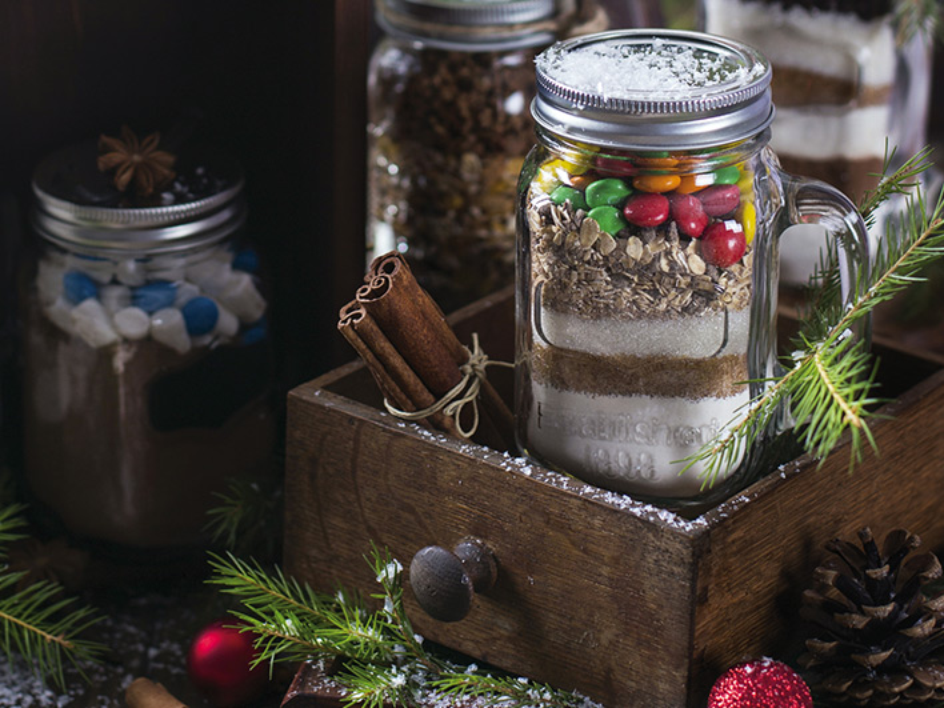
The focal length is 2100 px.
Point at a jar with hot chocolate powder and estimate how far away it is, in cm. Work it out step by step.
Pixel: (143, 342)
Endpoints: (127, 130), (143, 546)
Size in pixels = √((143 - 127)² + (546 - 130)²) = 416 px
Real size ≈ 14.5 cm
Depth = focal length × real size / size in pixels = 2100 × 14.5 / 416 = 73.2 cm
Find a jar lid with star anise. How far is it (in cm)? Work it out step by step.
Pixel: (136, 196)
Endpoints: (35, 194), (240, 196)
Size in pixels = √((240 - 35)² + (196 - 194)²) = 205 px
Real size ≈ 7.1 cm
Depth = focal length × real size / size in pixels = 2100 × 7.1 / 205 = 72.7 cm
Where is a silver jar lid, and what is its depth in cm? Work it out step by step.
Pixel: (652, 91)
Endpoints: (538, 88), (770, 91)
Size in pixels = √((770 - 538)² + (91 - 88)²) = 232 px
Real size ≈ 6.9 cm
Depth = focal length × real size / size in pixels = 2100 × 6.9 / 232 = 62.5 cm
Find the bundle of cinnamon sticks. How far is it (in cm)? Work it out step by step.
Pixel: (415, 350)
Endpoints: (364, 278), (499, 450)
Size in pixels = √((499 - 364)² + (450 - 278)²) = 219 px
Real size ≈ 7.0 cm
Depth = focal length × real size / size in pixels = 2100 × 7.0 / 219 = 67.1 cm
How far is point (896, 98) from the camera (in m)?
0.865
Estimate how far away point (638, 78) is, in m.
0.624
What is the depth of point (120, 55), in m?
0.770
